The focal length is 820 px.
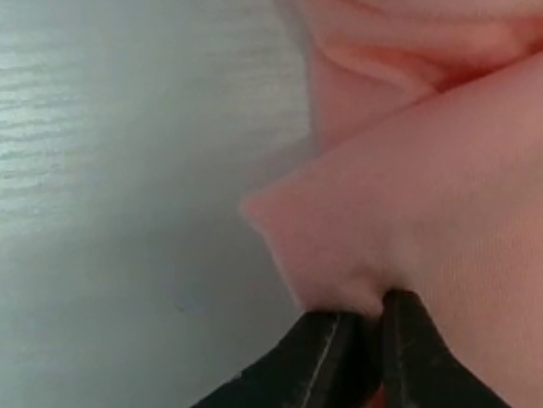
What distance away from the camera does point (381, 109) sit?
14.3 cm

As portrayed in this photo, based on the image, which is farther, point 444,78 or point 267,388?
point 444,78

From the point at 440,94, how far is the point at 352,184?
0.92 inches

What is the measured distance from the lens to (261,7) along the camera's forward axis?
0.480 feet

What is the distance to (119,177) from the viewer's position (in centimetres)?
14.7

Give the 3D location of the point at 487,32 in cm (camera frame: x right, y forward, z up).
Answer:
(3.8, 13.8, 3.0)

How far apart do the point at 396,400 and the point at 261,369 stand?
0.064 ft

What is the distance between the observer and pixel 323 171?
5.32 inches

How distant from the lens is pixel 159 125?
0.146m

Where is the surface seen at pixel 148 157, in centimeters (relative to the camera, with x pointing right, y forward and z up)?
(-2.1, 14.7, 0.8)

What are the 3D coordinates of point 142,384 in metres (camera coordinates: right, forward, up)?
(-0.023, 0.152, -0.033)

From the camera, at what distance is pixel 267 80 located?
14.8 cm

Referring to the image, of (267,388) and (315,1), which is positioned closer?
(267,388)

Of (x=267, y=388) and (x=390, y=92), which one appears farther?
(x=390, y=92)

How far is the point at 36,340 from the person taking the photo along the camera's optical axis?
0.148 meters

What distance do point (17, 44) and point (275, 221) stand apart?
0.168 feet

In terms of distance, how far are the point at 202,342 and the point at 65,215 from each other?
0.109ft

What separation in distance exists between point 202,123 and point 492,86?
0.051 m

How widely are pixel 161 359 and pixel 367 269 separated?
0.140ft

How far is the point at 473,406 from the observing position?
0.285 feet

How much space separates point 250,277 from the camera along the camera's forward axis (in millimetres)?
153
